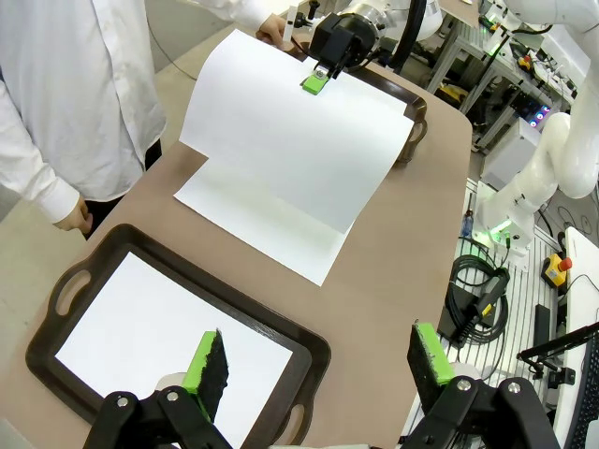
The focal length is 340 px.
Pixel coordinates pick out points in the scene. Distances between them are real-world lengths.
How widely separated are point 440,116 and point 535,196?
13.91 inches

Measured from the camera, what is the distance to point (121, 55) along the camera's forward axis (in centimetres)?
45.6

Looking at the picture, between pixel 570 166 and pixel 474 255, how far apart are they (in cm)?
35.3

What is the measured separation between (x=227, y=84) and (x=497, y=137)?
2.343 metres

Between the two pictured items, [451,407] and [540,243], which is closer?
[451,407]

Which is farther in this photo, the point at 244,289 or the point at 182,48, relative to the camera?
the point at 182,48

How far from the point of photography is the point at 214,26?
2300 mm

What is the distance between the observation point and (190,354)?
44.4cm

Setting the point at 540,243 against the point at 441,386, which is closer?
the point at 441,386

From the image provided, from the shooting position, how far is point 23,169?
0.414 m

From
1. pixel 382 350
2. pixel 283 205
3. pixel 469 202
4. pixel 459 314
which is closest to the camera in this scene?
pixel 382 350

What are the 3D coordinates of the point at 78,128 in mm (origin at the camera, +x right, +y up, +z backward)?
(-384, 175, -486)

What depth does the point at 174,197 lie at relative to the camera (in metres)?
0.562

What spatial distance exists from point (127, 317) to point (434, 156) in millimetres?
743

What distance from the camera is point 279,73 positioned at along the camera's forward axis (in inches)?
17.16

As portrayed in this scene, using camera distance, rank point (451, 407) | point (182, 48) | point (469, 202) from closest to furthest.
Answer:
point (451, 407) < point (469, 202) < point (182, 48)

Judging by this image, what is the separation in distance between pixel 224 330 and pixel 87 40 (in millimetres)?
496

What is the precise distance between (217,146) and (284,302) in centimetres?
26.6

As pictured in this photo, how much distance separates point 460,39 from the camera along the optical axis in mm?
1708

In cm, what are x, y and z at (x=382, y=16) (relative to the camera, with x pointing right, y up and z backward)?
(14.5, 36.5, -48.9)

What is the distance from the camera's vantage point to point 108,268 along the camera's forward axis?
0.471 meters

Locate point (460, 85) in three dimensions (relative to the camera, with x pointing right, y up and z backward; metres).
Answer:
(1.239, 1.091, -2.213)

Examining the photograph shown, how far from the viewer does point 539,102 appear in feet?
5.807
